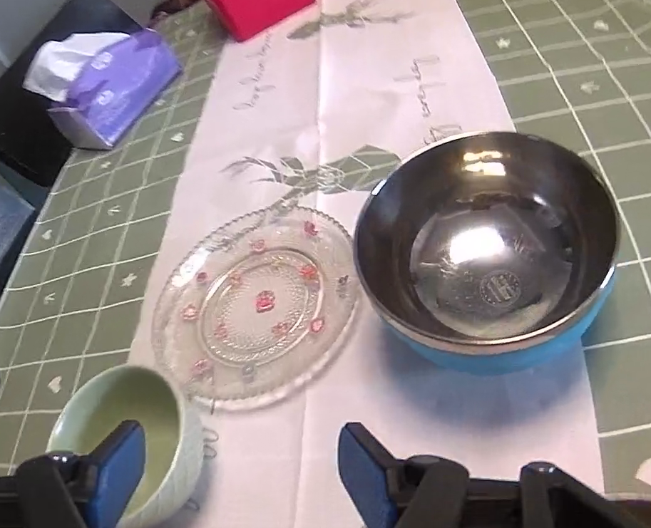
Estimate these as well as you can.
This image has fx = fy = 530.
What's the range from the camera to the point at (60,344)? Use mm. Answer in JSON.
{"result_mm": 408}

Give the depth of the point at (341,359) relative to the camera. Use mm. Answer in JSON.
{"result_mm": 307}

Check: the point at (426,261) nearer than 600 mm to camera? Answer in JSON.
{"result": true}

